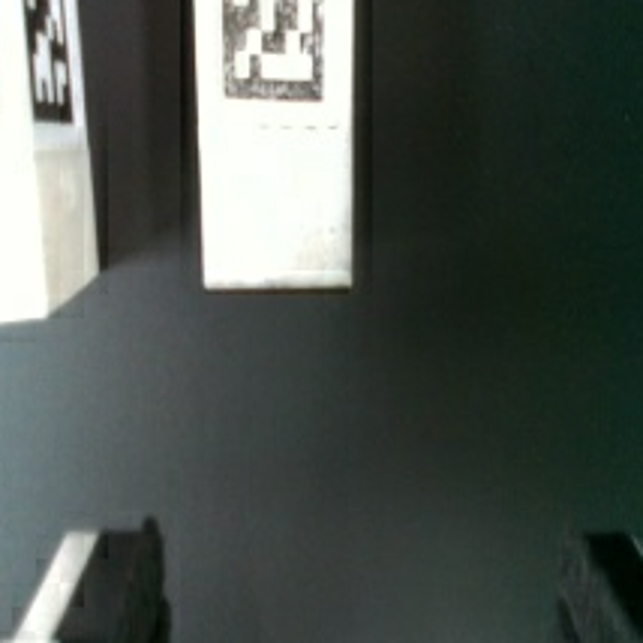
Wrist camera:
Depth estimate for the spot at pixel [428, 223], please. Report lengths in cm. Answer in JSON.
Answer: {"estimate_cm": 13.1}
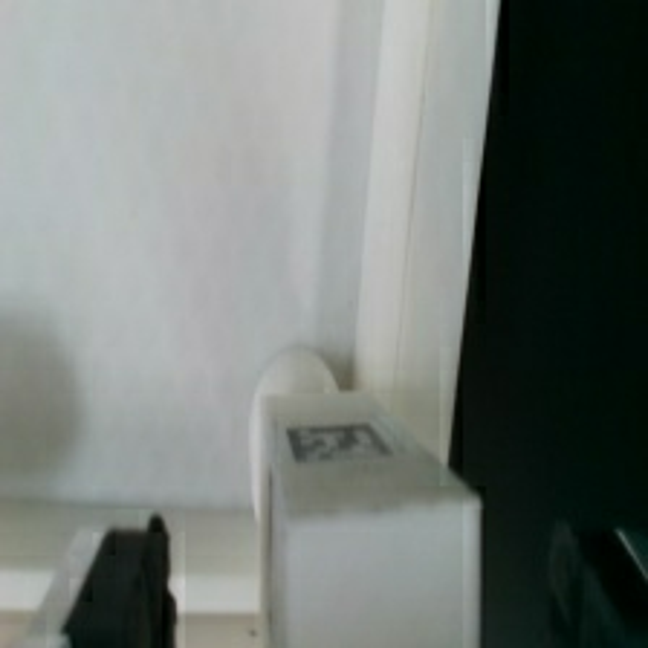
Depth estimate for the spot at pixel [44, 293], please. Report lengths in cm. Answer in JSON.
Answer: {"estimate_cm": 14.3}
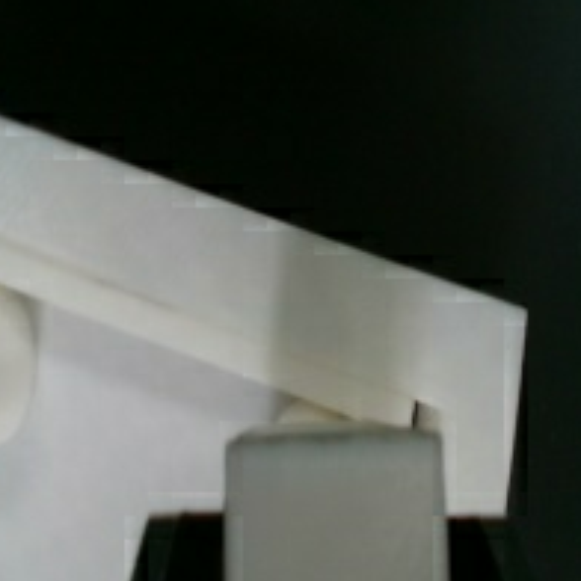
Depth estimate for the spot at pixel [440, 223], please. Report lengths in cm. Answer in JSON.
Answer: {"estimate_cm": 15.4}
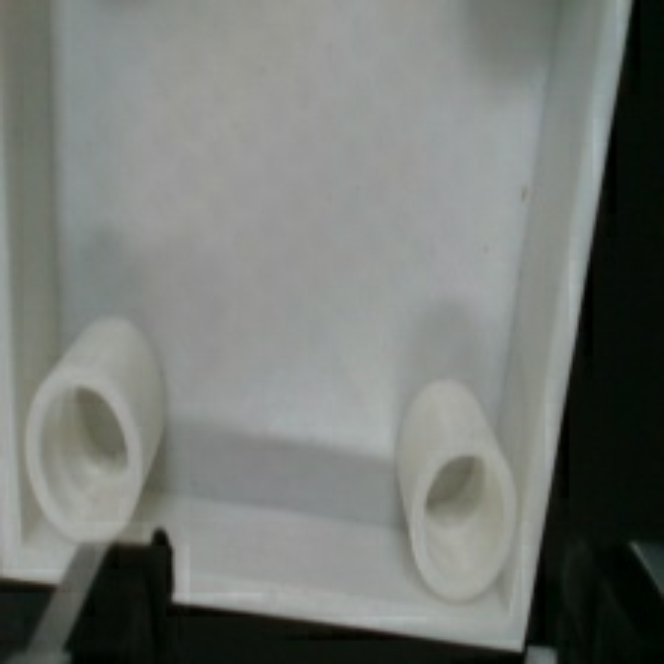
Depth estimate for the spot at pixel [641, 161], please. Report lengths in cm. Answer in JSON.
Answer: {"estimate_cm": 15.5}
